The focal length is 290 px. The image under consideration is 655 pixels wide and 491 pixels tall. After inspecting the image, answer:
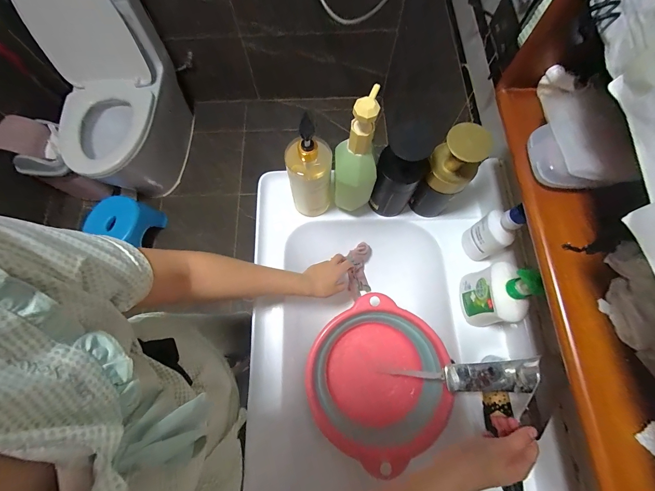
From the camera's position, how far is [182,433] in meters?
0.251

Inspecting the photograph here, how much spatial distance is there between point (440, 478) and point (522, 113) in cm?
44.3

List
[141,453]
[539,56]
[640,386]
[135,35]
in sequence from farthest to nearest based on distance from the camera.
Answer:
[135,35]
[539,56]
[640,386]
[141,453]

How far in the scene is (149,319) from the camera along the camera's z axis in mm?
499

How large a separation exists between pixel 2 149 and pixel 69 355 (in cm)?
159.7

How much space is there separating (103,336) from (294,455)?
0.410 m

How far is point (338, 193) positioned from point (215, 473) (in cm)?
45.2

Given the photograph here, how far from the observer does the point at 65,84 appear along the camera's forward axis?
1.303 meters

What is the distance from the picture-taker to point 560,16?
11.52 inches

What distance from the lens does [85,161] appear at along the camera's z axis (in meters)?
1.255

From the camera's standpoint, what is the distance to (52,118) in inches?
51.20

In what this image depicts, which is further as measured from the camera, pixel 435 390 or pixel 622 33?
pixel 435 390

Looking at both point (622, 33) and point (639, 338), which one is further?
point (639, 338)

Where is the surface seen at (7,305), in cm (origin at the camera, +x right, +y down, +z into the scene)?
(-19.8, 3.7, 17.8)

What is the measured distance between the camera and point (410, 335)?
0.605 metres

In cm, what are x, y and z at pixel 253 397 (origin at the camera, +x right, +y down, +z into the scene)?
(-13.6, 28.1, 53.3)

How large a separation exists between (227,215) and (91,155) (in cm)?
63.8

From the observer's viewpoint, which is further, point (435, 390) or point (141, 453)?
point (435, 390)

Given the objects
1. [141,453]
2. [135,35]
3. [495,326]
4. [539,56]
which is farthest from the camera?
[135,35]

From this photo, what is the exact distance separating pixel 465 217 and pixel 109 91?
1625 mm

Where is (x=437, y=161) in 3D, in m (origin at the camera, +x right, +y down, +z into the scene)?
(0.189, -0.144, 0.499)

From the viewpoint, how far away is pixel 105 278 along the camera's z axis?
251 mm

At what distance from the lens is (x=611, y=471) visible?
0.249 meters
